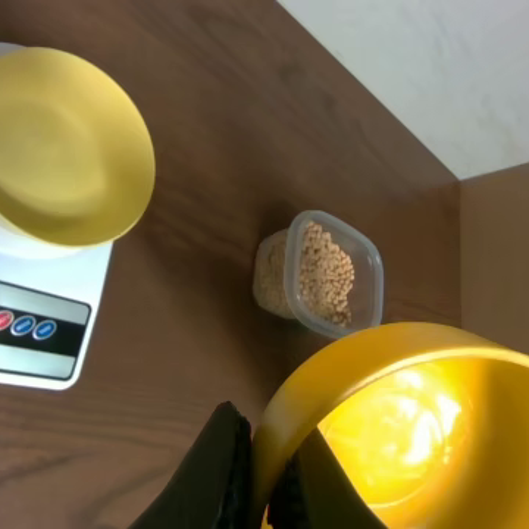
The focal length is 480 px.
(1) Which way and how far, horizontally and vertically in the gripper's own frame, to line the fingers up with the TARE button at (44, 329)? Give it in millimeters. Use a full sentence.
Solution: It's 148 millimetres left and 108 millimetres down in the gripper's frame.
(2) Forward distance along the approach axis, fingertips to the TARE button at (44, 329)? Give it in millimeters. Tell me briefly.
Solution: 198 millimetres more.
